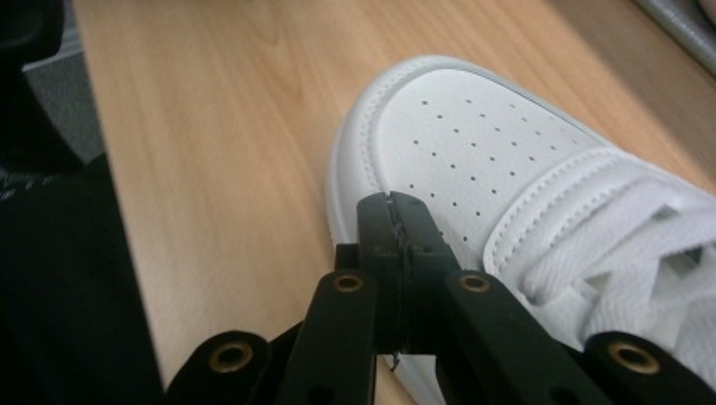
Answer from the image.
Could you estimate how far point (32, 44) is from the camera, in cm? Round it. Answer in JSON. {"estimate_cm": 25}
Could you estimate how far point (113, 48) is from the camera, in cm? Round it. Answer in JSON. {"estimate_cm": 21}
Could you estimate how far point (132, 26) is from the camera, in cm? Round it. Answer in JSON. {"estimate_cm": 21}
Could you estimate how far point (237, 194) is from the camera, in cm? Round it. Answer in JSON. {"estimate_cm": 17}
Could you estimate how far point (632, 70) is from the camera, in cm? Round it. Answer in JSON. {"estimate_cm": 19}
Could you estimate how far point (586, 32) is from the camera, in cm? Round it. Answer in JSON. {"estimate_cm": 20}
